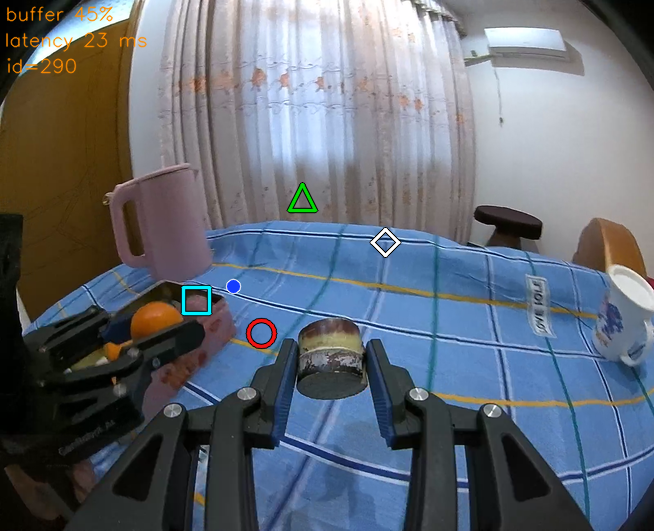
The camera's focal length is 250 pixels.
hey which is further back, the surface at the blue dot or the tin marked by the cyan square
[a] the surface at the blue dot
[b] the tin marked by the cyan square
[a]

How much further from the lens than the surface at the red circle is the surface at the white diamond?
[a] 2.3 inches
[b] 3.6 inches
[b]

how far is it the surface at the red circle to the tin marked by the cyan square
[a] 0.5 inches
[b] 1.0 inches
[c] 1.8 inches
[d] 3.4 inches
[d]

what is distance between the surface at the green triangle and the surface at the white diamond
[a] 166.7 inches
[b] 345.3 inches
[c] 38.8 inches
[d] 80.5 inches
[c]

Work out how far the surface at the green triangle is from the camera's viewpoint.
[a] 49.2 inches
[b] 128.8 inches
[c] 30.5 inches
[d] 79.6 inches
[a]

